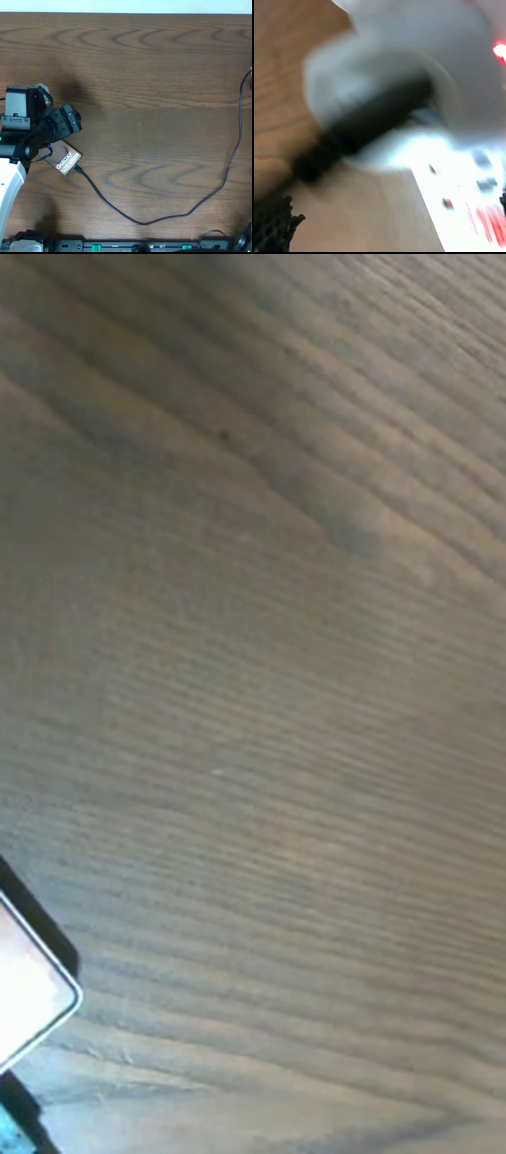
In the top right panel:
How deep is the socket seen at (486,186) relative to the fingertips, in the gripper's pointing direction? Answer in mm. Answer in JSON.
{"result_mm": 14}
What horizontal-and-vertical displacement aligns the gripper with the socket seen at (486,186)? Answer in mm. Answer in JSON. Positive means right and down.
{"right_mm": 46, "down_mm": 0}
